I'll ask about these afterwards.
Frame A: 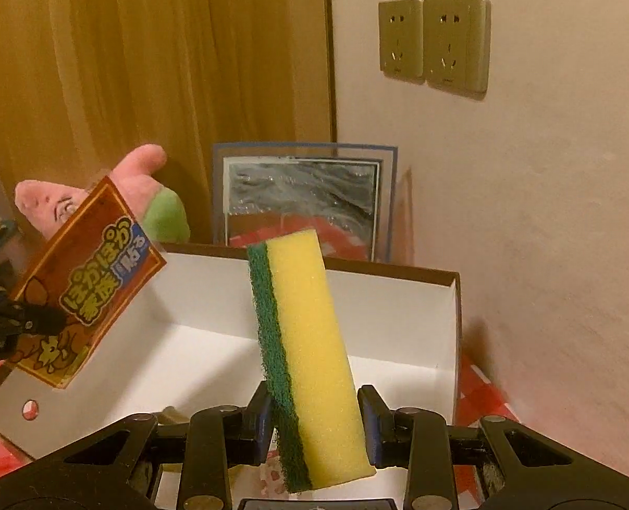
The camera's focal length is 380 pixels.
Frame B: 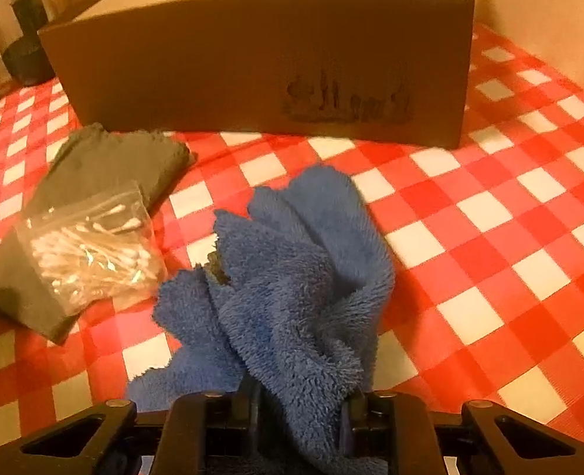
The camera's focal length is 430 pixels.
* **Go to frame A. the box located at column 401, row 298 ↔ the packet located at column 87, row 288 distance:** 0.24 metres.
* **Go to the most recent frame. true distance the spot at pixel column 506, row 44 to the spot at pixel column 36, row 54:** 0.58 metres.
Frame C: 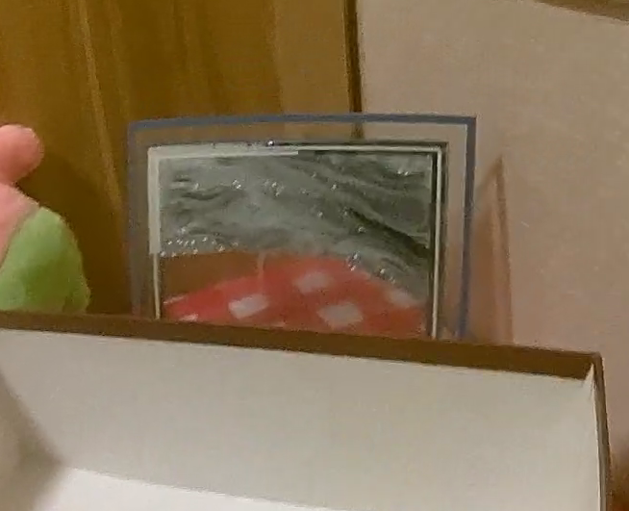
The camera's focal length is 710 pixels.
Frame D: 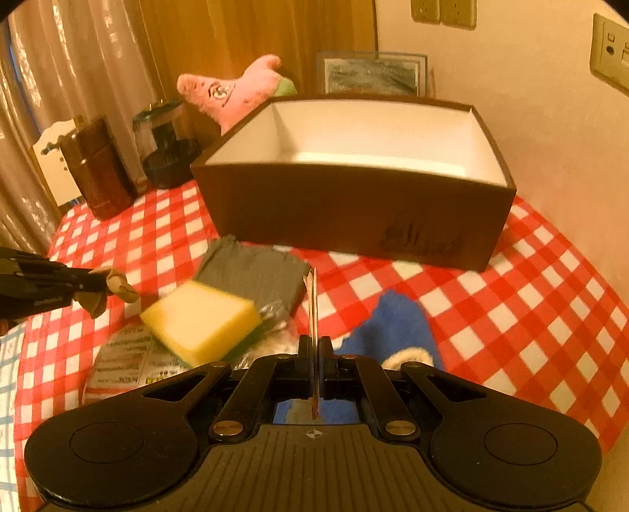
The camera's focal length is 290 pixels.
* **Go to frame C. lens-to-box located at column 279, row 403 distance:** 0.34 metres.
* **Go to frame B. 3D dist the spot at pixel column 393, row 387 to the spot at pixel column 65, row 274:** 0.20 metres.
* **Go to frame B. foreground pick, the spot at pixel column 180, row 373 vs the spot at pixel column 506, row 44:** The spot at pixel column 180, row 373.
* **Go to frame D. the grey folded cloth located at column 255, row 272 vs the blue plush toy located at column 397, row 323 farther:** The grey folded cloth.
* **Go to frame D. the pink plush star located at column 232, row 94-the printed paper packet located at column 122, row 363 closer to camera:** The printed paper packet.
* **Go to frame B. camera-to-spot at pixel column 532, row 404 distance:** 0.18 metres.
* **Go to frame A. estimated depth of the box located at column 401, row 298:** 0.32 metres.
